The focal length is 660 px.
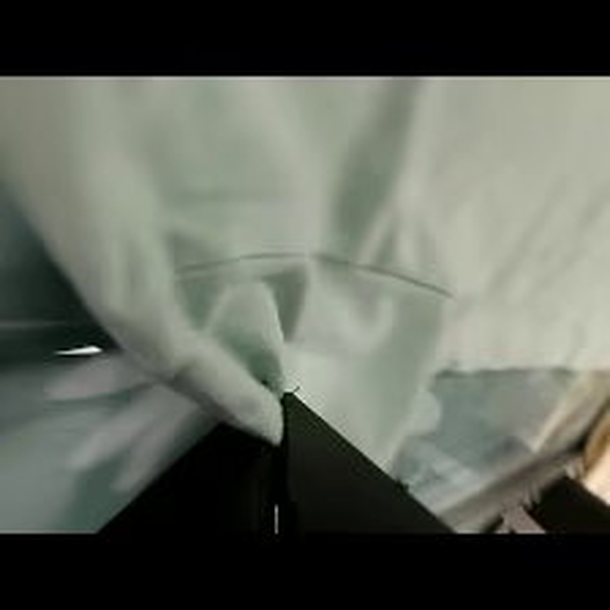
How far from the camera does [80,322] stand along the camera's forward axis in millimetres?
140

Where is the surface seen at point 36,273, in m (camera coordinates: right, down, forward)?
(-0.048, -0.008, 0.127)

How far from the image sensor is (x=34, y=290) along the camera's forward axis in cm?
12.8

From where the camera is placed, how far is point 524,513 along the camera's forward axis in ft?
1.963

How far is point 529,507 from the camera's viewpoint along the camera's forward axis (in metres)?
0.606

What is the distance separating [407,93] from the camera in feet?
0.571

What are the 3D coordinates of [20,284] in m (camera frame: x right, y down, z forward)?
(-0.051, -0.006, 0.126)

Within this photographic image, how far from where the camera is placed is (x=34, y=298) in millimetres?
129

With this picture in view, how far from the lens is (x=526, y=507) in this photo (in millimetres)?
605

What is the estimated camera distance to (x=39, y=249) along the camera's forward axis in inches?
4.89

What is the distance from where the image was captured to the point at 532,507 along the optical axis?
0.606m

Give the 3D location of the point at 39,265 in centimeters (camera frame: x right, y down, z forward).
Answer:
(-4.7, -1.0, 12.6)
